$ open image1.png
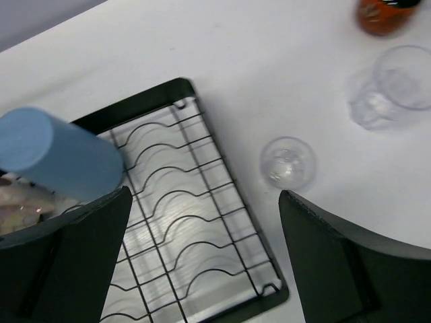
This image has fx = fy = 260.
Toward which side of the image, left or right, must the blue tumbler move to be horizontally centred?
right
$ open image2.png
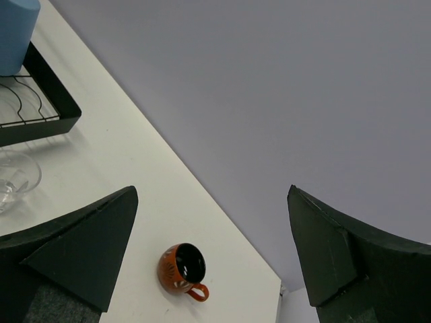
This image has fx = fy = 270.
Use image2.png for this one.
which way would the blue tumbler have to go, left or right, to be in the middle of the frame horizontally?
right
